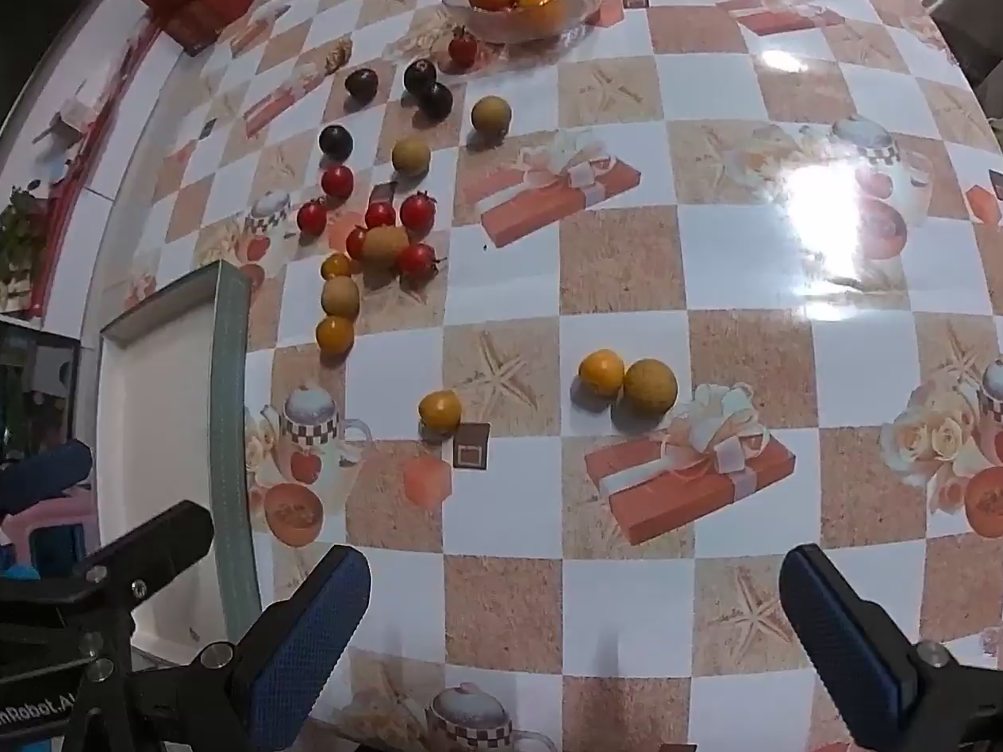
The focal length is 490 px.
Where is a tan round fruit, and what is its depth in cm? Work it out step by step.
Position in the image: (648, 380)
Opposite edges: (630, 366), (670, 406)
Size in the image = √((670 − 630)² + (406 − 366)²) = 57 px
Physical size ≈ 2.7 cm
Distance = focal length × physical size / size in the image = 490 × 2.7 / 57 = 23.2 cm
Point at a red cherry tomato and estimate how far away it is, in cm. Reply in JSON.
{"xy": [419, 208], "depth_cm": 26.3}
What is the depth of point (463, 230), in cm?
27.3
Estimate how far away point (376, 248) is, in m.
0.257
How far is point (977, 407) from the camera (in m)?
0.210
